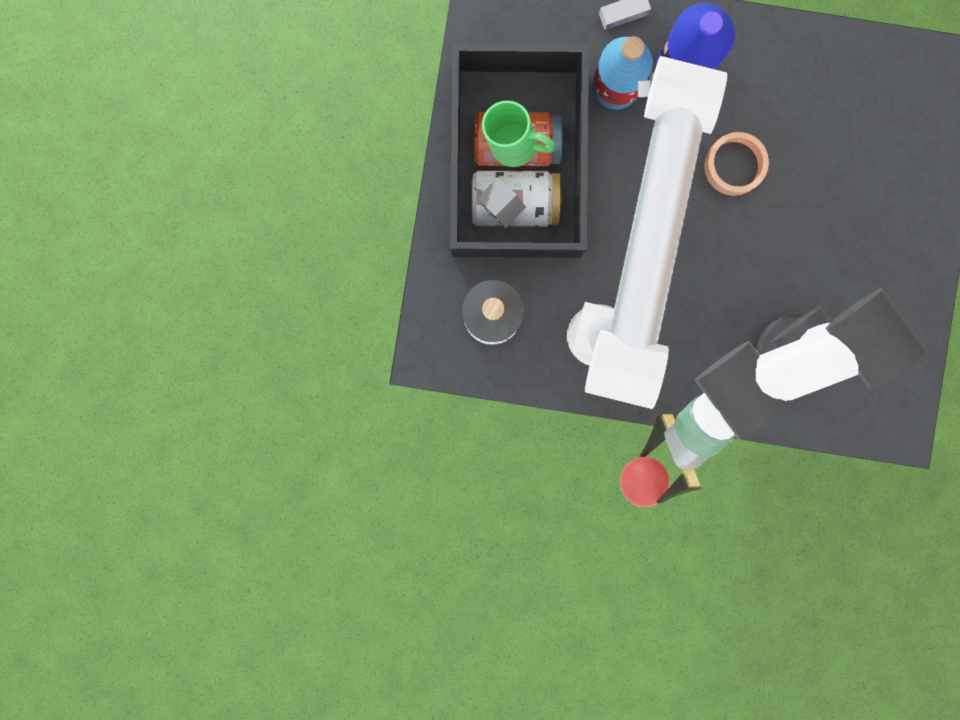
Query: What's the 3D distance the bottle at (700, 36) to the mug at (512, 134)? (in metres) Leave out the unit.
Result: 0.3
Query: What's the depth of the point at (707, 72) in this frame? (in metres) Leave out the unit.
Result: 1.9
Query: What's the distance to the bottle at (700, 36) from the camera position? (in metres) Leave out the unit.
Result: 2.3
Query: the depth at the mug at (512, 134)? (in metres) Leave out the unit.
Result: 2.5
